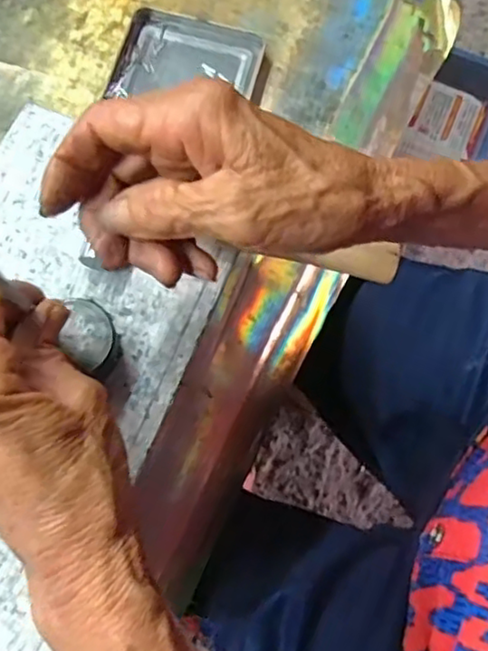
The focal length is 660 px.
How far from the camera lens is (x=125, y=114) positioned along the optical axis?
22.5 cm

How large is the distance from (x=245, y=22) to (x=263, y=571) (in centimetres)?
38.4

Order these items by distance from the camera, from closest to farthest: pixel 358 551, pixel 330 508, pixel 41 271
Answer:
pixel 41 271, pixel 358 551, pixel 330 508

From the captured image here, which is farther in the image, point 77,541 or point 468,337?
point 468,337

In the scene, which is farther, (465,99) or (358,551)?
(465,99)

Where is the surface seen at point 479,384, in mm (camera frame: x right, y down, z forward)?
(156, 39, 440)

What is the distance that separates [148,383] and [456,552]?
0.176 m

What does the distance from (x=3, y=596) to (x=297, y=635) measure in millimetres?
183

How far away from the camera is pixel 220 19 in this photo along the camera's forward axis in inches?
18.98

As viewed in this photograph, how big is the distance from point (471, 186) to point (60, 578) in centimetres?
20.6

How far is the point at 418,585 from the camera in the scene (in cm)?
35.3

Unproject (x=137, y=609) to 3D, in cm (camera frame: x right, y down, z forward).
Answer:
(-3.6, 9.4, 22.3)

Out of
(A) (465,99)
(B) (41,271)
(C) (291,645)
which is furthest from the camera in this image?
(A) (465,99)

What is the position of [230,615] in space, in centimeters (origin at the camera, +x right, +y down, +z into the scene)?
(-0.8, 17.1, 39.7)

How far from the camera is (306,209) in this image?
222 mm

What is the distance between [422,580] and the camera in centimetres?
35.2

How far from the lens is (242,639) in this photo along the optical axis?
38.8 centimetres

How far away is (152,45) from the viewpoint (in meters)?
0.465

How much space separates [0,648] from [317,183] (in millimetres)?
222

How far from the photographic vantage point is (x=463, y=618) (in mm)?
315

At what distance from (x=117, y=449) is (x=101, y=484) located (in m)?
0.019

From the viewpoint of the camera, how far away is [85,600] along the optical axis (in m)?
0.223

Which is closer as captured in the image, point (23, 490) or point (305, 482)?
point (23, 490)
